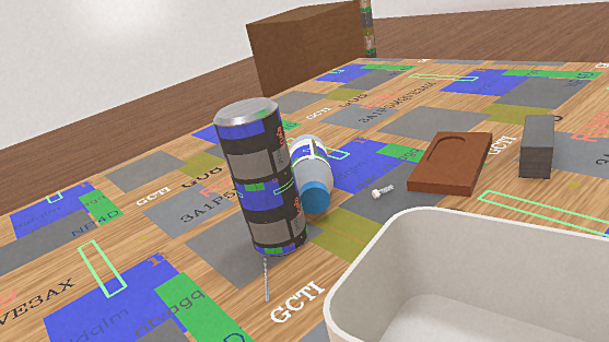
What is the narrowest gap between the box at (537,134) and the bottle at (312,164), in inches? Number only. 6.9
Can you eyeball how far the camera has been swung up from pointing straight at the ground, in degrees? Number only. 64
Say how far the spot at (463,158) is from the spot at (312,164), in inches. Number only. 6.2
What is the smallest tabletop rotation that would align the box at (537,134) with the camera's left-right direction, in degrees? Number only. 63
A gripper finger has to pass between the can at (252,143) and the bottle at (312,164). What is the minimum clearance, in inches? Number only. 0.3
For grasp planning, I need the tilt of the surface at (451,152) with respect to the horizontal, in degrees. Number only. 1
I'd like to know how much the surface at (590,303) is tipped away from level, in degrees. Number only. 90
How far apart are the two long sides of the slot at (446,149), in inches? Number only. 1.2
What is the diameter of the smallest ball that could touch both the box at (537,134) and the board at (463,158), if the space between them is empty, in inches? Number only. 1.2
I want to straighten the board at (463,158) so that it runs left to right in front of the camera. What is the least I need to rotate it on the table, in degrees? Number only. 60
